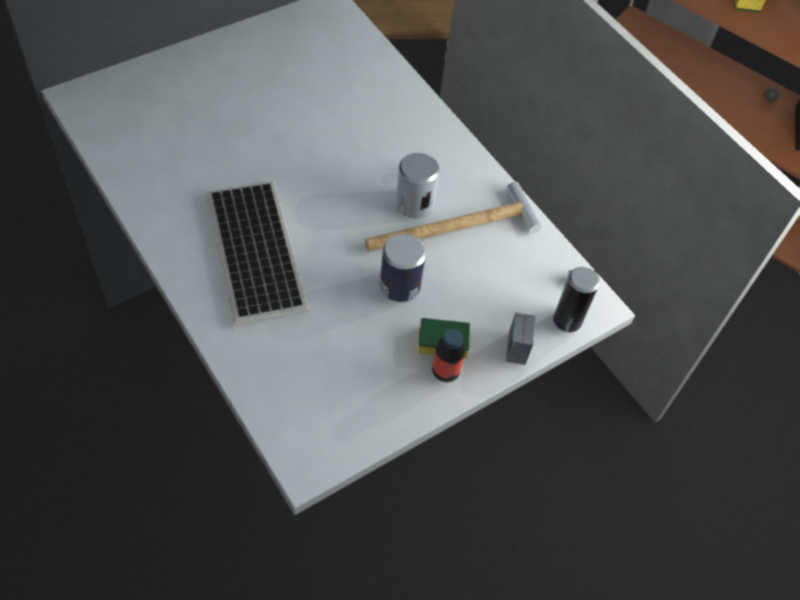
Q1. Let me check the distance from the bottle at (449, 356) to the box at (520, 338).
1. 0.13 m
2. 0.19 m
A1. 1

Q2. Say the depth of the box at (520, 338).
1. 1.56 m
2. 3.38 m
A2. 1

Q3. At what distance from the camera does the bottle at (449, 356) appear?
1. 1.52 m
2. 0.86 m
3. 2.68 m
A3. 1

